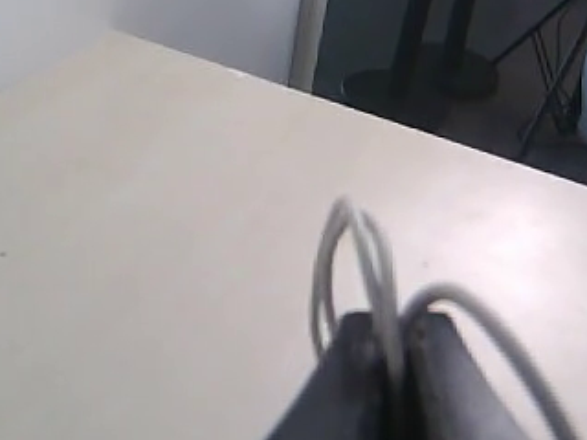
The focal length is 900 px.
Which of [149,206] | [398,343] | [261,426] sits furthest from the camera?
[149,206]

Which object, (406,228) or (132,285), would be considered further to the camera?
(406,228)

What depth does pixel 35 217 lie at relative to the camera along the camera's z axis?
0.68 meters

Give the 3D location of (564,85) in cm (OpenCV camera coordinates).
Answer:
(74.7, -37.0, 241.7)

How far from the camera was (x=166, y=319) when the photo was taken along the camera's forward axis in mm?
614

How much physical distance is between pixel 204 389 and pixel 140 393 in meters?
0.04

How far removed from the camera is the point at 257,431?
0.55 m

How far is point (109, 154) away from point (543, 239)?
367mm

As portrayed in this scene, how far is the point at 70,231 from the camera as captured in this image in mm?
674

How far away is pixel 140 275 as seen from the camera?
64.5 cm

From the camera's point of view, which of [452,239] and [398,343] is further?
[452,239]

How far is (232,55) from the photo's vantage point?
1.25 metres

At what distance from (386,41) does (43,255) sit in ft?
7.00

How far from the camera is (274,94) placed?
35.06 inches

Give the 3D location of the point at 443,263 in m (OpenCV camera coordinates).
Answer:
(0.117, 0.034, 0.704)

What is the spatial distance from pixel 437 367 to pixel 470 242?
0.64m

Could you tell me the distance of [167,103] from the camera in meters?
0.84

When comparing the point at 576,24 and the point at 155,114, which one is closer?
the point at 155,114

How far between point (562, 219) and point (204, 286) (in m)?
0.33

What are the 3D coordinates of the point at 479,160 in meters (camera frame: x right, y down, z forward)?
(0.176, -0.056, 0.841)

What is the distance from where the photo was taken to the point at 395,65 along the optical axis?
7.776 ft

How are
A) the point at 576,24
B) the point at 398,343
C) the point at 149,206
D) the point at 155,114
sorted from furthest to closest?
1. the point at 576,24
2. the point at 155,114
3. the point at 149,206
4. the point at 398,343

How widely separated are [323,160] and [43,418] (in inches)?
13.75
